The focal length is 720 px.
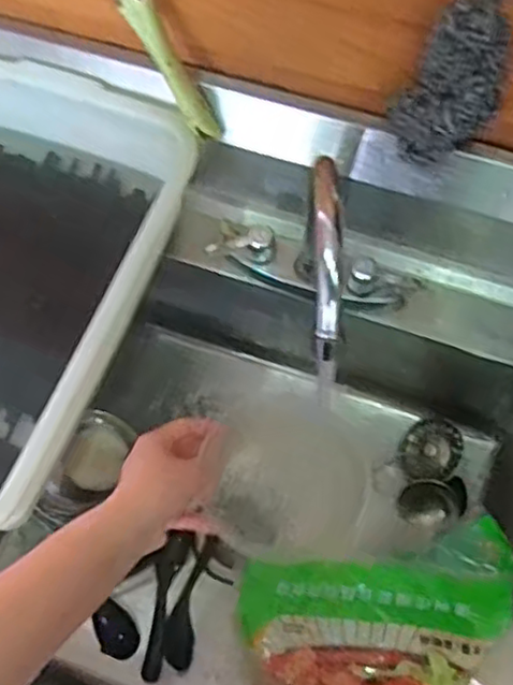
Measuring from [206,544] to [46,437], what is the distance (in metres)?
0.299

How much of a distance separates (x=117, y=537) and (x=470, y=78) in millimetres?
394

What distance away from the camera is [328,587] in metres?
0.629

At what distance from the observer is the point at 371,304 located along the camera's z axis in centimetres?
68.6

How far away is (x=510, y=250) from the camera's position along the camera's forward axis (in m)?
0.692

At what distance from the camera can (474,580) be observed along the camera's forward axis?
0.596 meters

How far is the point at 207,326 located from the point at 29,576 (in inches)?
17.87

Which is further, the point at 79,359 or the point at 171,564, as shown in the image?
the point at 171,564

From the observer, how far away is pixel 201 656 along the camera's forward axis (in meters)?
0.742

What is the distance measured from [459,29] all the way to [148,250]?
28.1 cm

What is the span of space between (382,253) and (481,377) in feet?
0.692

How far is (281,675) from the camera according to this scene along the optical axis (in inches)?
23.68

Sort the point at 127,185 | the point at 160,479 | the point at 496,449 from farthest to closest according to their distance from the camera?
the point at 496,449 > the point at 127,185 > the point at 160,479

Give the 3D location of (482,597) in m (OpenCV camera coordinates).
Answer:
(0.184, 0.208, 0.585)

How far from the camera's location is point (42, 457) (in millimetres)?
535

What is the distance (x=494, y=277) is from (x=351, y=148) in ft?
0.600

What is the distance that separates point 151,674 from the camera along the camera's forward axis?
709mm

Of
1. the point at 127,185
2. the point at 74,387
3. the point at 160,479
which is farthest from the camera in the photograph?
the point at 127,185

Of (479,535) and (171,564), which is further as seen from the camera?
(171,564)

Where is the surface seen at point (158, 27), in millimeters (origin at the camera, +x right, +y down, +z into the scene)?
(-78, -247, 582)

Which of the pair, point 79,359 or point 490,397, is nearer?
point 79,359

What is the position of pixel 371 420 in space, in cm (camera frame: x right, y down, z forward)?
(12.7, 8.6, 80.0)

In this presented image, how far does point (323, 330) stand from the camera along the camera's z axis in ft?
1.576
